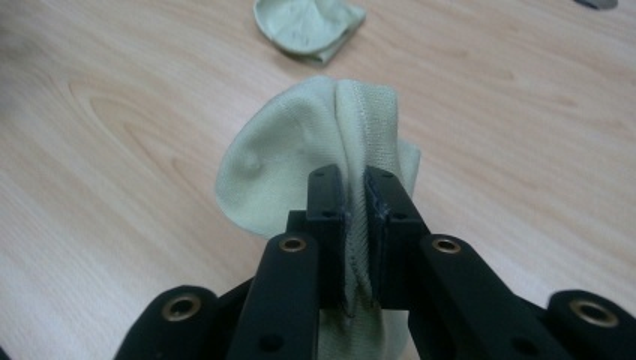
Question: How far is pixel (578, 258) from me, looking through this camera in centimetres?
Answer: about 19.6 cm

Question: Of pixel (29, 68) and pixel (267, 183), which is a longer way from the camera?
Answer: pixel (29, 68)

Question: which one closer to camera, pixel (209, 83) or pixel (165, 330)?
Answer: pixel (165, 330)

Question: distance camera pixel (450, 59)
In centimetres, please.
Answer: about 27.9 cm

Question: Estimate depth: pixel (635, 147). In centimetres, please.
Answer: about 23.9 cm

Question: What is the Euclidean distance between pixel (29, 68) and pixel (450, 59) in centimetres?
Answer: about 34.3 cm

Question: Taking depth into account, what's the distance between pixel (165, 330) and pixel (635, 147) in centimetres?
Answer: about 32.3 cm

